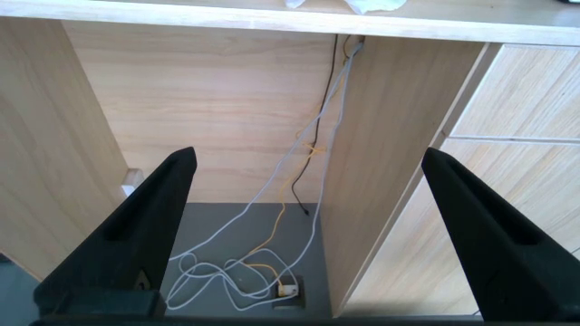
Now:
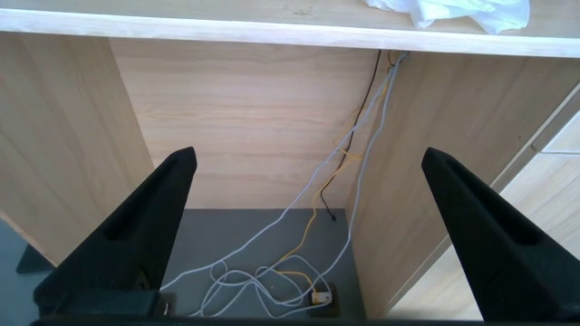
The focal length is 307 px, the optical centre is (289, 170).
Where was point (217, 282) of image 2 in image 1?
[185, 274]
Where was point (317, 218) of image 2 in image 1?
[286, 212]
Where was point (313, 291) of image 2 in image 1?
[278, 283]
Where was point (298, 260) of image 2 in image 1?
[268, 253]
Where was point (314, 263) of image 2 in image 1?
[282, 256]
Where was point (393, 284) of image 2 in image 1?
[349, 276]
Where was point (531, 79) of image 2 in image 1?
[442, 65]
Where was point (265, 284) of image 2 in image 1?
[232, 277]
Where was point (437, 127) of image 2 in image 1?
[380, 117]
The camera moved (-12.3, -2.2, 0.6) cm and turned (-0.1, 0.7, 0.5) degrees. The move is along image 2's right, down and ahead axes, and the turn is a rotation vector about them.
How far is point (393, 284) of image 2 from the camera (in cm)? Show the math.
In image 1: (349, 276)
Lens distortion: small
Corrected for the turn = (349, 276) rotated by (0.1, -0.7, -0.5) degrees = (346, 275)
Parallax in x = 346 - 393 = -47 px
Pixels from centre = 346 - 289 = 57 px
Depth = (focal length * move right - pixels from centre * move ahead) / parallax = (307 * (-12.3) - 57 * 0.6) / (-47) = (-3776.1 - 34.2) / (-47) = -3810.3 / (-47) = 81.1 cm
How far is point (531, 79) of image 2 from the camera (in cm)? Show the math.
In image 1: (442, 65)
Lens distortion: small
Corrected for the turn = (442, 65) rotated by (0.1, -0.7, -0.5) degrees = (437, 64)
Parallax in x = 437 - 531 = -94 px
Pixels from centre = 437 - 289 = 148 px
Depth = (focal length * move right - pixels from centre * move ahead) / parallax = (307 * (-12.3) - 148 * 0.6) / (-94) = (-3776.1 - 88.8) / (-94) = -3864.9 / (-94) = 41.1 cm
